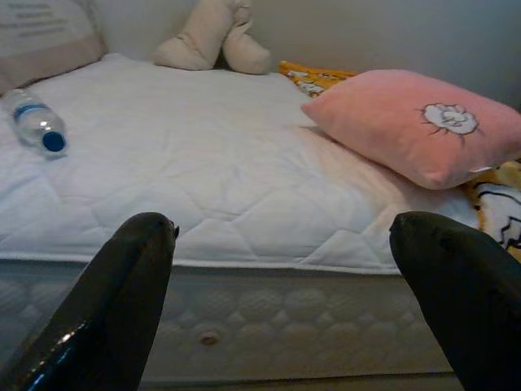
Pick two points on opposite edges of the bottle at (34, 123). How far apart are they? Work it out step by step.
Physical size ≈ 6.4 cm
Edge pixels: (21, 138), (49, 108)
Size in pixels = √((49 - 21)² + (138 - 108)²) = 41 px
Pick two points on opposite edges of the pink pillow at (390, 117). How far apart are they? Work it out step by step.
Physical size ≈ 36.0 cm
Edge pixels: (325, 92), (505, 161)
Size in pixels = √((505 - 325)² + (161 - 92)²) = 193 px
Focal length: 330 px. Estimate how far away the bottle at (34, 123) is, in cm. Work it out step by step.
Distance = focal length × physical size / size in pixels = 330 × 6.4 / 41 = 51.5 cm
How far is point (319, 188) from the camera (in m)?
0.54
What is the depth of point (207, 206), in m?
0.47
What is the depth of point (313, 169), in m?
0.59
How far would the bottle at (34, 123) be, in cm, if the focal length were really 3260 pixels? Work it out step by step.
Distance = focal length × physical size / size in pixels = 3260 × 6.4 / 41 = 508.9 cm
